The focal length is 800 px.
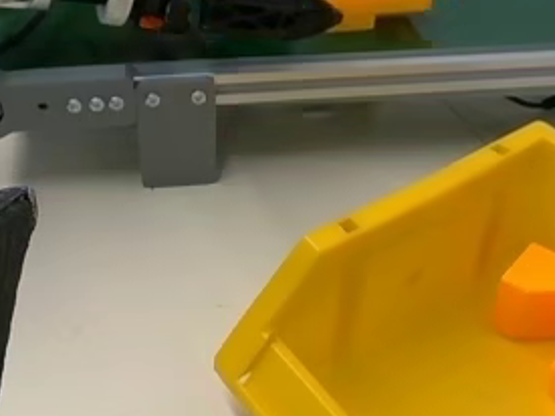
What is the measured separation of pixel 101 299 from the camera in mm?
372

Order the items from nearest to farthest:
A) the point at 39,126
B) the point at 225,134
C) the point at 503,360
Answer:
1. the point at 503,360
2. the point at 39,126
3. the point at 225,134

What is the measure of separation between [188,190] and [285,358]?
16.4cm

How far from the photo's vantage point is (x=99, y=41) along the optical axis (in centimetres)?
41.7

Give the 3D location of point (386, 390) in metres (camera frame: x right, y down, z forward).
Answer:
(0.043, 0.073, 0.330)

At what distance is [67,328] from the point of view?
14.12 inches

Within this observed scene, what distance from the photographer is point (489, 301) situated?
36.3 centimetres

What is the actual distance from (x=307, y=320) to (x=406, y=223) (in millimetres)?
54

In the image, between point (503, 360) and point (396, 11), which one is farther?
point (396, 11)

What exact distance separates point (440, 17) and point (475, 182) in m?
0.15

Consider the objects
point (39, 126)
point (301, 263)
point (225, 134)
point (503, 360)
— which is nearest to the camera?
point (301, 263)

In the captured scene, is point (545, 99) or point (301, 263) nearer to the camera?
point (301, 263)

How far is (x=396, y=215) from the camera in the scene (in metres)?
0.31

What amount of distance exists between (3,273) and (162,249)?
31.2cm

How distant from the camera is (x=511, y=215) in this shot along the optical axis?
359 mm

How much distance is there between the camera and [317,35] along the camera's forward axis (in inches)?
16.96

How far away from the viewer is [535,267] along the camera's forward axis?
1.139 ft

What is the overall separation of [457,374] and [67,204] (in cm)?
21.5

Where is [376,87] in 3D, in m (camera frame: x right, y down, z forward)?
(0.052, -0.064, 0.421)

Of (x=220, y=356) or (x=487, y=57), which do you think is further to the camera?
(x=487, y=57)

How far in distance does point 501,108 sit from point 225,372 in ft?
0.94

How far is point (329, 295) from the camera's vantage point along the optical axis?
12.21 inches

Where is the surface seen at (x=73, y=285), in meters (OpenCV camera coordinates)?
(-0.097, 0.037, 0.377)
